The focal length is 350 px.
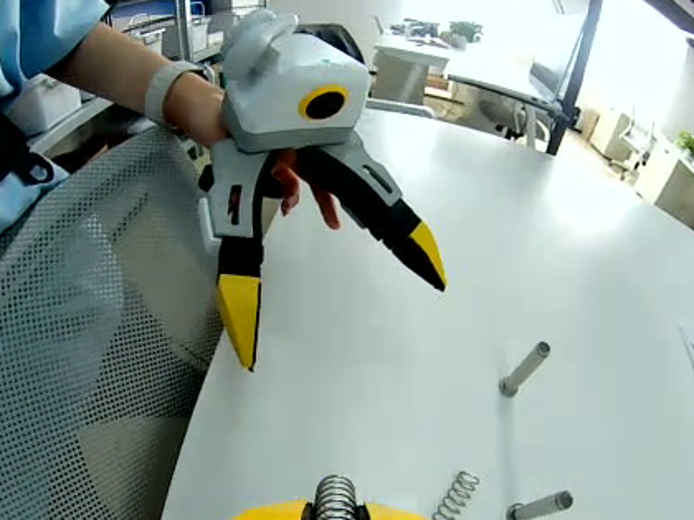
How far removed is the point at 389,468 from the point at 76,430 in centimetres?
21.7

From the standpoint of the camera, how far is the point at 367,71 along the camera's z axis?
175mm

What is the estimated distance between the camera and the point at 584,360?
0.899 ft

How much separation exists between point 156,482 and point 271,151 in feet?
0.83

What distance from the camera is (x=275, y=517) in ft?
0.25

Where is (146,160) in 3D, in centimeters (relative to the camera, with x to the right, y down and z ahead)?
(-15.3, -8.6, 23.7)

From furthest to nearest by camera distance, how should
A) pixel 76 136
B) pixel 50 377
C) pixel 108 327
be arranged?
pixel 76 136 > pixel 108 327 > pixel 50 377

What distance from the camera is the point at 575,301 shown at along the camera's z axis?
13.07 inches

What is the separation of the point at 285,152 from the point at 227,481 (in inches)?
8.65

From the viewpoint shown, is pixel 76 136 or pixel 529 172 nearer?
pixel 529 172

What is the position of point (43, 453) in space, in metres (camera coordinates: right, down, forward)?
(-0.193, 0.109, 0.134)

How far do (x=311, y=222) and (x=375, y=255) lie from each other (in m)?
0.08

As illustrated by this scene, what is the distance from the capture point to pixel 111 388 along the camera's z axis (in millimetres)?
202

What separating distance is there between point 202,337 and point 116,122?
6.578 ft

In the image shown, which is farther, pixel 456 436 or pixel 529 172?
pixel 529 172

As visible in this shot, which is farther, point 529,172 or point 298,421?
point 529,172

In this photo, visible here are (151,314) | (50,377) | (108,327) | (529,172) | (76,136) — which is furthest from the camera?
(76,136)

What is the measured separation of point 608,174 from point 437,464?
4.28 m

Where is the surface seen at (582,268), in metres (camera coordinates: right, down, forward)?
(0.299, -0.006, 0.378)

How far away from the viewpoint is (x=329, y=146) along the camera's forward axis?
23.1cm

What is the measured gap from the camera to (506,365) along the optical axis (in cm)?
26.2

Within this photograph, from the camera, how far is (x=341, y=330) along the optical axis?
0.27 m

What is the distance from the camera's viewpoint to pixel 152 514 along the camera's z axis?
182mm
